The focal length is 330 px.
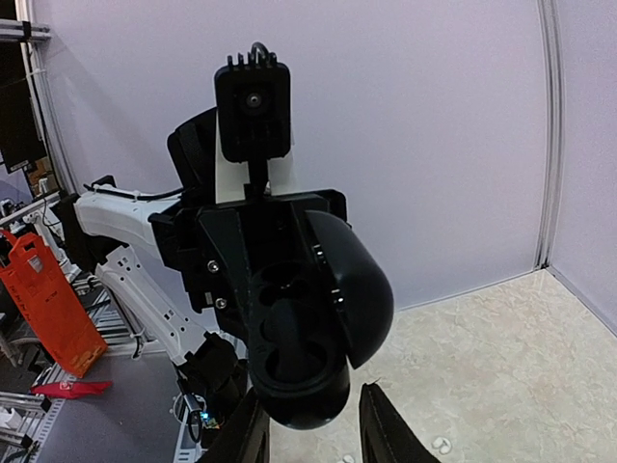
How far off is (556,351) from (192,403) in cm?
63.6

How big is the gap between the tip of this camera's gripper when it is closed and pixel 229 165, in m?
0.135

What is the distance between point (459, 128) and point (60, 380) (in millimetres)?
1064

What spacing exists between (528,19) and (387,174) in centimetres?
45.8

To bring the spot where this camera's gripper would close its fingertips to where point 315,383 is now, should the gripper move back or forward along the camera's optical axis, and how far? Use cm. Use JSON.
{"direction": "back", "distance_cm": 2.7}

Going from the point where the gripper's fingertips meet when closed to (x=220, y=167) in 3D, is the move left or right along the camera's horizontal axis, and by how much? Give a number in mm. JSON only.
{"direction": "left", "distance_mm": 53}

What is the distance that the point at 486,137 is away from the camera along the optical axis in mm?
575

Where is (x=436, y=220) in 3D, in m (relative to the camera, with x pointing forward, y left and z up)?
(0.645, -0.260, 0.020)

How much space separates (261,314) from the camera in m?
0.091

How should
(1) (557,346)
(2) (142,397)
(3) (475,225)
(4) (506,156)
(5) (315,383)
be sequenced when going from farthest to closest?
(3) (475,225)
(4) (506,156)
(2) (142,397)
(1) (557,346)
(5) (315,383)

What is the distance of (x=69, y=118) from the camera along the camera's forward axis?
1.631 ft

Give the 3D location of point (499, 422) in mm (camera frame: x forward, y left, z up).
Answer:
(378, -285, -288)

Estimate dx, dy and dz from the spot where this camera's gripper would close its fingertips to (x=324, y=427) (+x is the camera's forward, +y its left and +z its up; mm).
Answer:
(358, -22, -256)

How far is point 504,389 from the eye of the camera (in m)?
0.428

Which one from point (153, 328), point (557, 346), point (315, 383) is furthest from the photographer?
point (557, 346)

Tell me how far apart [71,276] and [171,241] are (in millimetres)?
1085

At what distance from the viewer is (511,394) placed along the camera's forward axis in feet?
1.362

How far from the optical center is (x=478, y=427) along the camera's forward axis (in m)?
0.384

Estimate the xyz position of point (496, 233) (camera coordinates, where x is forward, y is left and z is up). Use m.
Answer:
(0.669, -0.424, -0.008)

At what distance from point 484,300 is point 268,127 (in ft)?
2.120

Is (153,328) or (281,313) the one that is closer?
(281,313)

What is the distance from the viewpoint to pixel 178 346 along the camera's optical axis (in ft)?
1.395

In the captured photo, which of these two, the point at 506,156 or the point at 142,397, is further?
the point at 506,156

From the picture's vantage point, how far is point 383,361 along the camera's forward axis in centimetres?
55.3

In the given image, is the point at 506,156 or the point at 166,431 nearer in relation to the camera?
the point at 166,431

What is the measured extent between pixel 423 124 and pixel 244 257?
52.8cm

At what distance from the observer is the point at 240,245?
0.140 m
